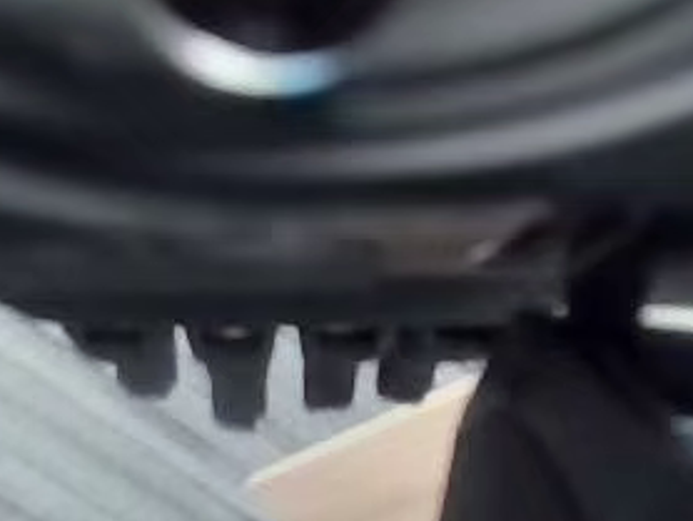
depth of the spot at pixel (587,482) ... 55 mm
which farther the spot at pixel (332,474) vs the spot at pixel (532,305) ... the spot at pixel (332,474)
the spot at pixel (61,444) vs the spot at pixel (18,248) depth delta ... 500 mm
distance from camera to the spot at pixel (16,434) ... 548 mm
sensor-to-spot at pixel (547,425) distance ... 60 mm
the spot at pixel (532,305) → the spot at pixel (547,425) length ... 15 mm
